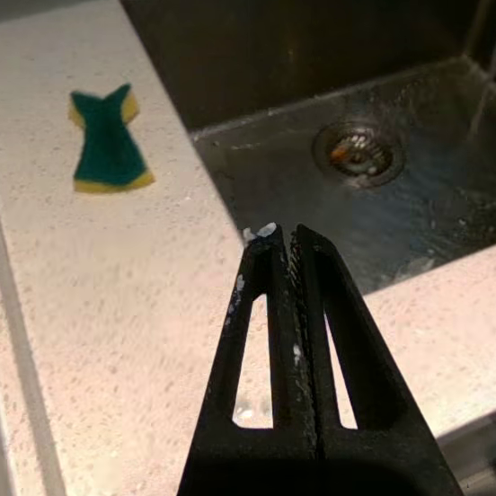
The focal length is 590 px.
**Question:** How wide does the hand have to open to take the drain, in centimetres? Reply in plain English.
**Answer:** The true width of the drain is 11.6 centimetres.

**Question:** hey which is further back, the drain or the green sponge
Reply in plain English.
**Answer:** In this photo, of the drain and the green sponge, the more distant one is the drain.

